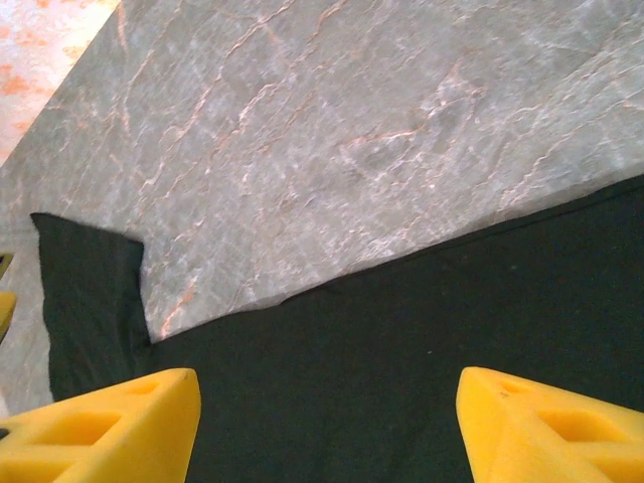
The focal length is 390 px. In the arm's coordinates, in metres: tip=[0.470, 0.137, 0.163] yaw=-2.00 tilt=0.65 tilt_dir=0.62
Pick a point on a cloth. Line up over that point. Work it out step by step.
Cloth: pixel (329, 384)
Spot straight below the gripper: (471, 272)
Error right in the picture ≈ -0.089 m
Error up in the picture ≈ -0.090 m
Picture right, in the arm's axes = (cos(yaw), sin(yaw)) = (cos(-2.00), sin(-2.00)) = (-0.416, -0.909)
Picture up, in the arm's axes = (-sin(yaw), cos(yaw)) = (0.909, -0.416)
Move = error right × picture right + error up × picture up = -0.089 × (-0.416, -0.909) + (-0.090) × (0.909, -0.416) = (-0.045, 0.118) m
New position = tip + move = (0.470, 0.137) + (-0.045, 0.118) = (0.425, 0.255) m
Length of the move = √((-0.045)² + 0.118²) = 0.126 m
Lined up already (within 0.02 m)? 0.126 ≥ 0.02, so no
